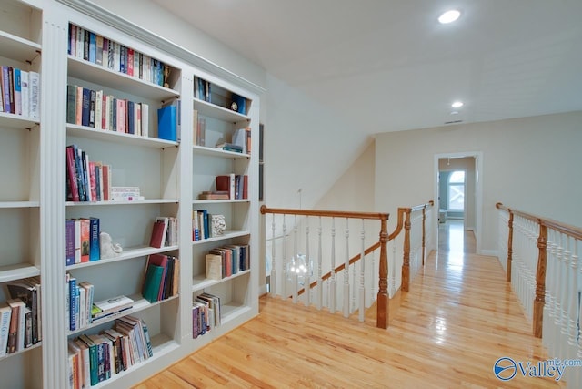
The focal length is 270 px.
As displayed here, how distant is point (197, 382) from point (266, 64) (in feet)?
9.62

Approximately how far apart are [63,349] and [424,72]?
3853 millimetres

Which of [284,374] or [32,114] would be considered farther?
[284,374]

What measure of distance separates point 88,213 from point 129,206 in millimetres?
245

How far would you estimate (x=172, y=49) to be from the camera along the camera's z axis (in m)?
1.88

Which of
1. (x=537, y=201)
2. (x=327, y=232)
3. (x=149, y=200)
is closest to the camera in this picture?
(x=149, y=200)

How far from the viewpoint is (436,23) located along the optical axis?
2.19m

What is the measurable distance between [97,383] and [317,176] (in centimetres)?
504

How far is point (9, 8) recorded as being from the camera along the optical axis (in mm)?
1375

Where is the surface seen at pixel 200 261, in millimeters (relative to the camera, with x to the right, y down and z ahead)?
(-802, 588, 2406)

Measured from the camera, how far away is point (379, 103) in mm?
4152

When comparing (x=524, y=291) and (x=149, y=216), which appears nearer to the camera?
(x=149, y=216)

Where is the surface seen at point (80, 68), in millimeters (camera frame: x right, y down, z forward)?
(-1191, -710, 1537)

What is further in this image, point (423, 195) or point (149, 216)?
point (423, 195)

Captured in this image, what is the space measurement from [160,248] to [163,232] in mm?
106

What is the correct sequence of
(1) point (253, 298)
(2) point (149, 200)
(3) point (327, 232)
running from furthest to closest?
(3) point (327, 232) > (1) point (253, 298) > (2) point (149, 200)

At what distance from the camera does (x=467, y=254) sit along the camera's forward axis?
17.3 ft

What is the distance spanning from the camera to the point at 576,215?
4.57m

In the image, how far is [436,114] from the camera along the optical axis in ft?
15.4

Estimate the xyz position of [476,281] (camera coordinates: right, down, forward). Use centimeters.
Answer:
(252, 119, 371)

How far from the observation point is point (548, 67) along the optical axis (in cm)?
292

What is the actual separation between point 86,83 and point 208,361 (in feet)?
6.66

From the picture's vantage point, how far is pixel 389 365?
1896mm
